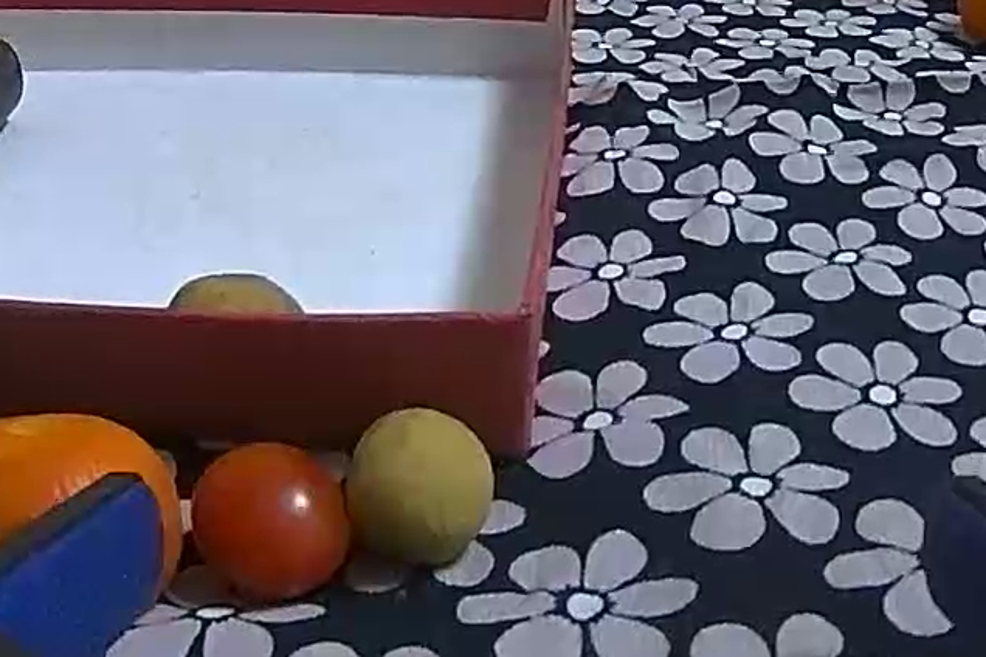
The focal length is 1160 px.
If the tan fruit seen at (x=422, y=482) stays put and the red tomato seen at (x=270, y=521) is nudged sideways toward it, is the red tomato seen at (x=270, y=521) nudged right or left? right
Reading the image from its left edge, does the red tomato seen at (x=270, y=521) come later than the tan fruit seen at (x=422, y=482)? no
